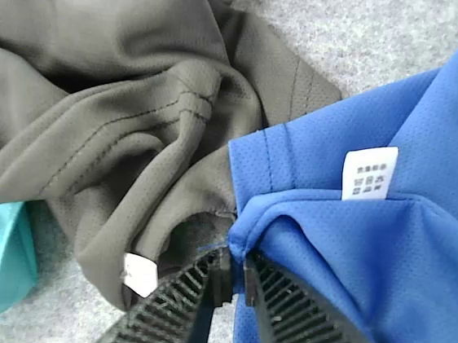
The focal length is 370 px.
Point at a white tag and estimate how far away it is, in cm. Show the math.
Position in the image: (370, 172)
Opposite edges: (342, 173), (393, 173)
Apparent span = 393 - 342 = 51 px
Real span ~ 1.4 cm
Distance = focal length * real span / apparent span = 370 * 1.4 / 51 = 10.2 cm
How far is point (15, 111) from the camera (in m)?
0.121
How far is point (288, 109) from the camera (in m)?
0.130
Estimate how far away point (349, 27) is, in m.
0.139
